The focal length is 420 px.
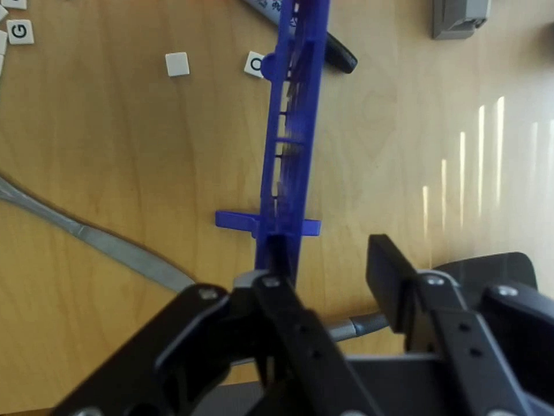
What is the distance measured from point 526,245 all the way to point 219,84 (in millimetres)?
375

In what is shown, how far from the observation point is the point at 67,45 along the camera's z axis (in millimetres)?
358

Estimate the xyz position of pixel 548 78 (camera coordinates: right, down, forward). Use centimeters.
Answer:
(27.6, -13.2, 44.9)

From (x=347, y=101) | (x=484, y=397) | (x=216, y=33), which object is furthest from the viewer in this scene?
(x=347, y=101)

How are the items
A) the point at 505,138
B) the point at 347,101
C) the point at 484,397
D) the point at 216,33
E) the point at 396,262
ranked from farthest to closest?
the point at 505,138
the point at 347,101
the point at 216,33
the point at 396,262
the point at 484,397

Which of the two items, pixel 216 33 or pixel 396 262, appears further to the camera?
pixel 216 33

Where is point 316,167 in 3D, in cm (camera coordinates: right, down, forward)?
(3.9, -4.0, 42.2)

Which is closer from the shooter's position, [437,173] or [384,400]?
[384,400]

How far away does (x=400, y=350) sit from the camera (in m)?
0.48

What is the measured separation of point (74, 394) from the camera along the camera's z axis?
8.2cm

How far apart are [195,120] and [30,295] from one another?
230 mm

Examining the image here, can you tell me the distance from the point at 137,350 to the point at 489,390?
0.234ft

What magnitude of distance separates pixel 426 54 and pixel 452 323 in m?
0.38

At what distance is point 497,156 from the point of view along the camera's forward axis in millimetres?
456

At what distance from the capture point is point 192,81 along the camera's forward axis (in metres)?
0.38

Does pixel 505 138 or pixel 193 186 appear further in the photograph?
pixel 505 138

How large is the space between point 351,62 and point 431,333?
13.21 inches

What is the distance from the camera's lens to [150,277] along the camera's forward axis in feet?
1.33

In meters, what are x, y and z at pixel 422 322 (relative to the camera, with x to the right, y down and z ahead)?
(0.039, 0.031, 0.116)

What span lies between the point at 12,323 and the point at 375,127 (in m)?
0.40

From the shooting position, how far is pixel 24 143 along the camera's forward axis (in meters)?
0.37

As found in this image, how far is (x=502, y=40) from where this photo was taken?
432 millimetres

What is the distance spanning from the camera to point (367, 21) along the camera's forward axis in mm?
404
